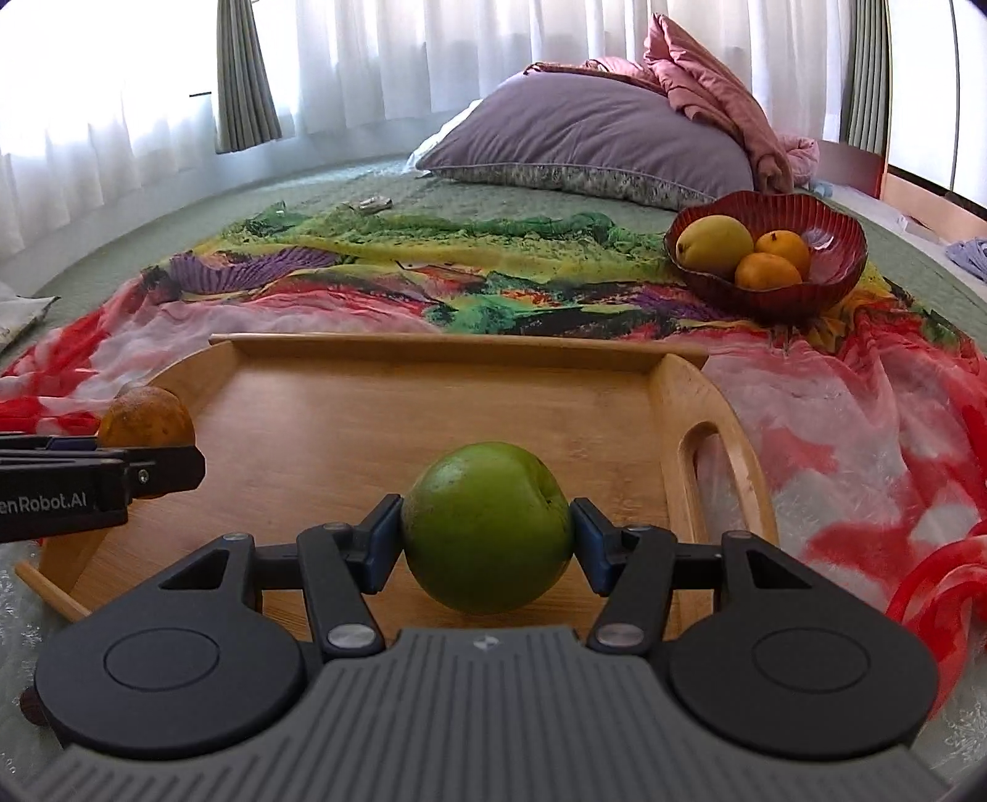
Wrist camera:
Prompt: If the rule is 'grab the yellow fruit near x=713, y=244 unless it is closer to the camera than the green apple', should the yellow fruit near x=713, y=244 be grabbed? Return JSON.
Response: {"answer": "yes"}

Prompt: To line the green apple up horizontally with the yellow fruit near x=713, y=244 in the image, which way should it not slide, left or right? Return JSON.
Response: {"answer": "left"}

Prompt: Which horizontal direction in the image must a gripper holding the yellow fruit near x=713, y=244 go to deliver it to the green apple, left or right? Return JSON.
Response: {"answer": "left"}

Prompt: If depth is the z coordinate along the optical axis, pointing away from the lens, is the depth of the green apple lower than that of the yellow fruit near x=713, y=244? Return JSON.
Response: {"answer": "yes"}

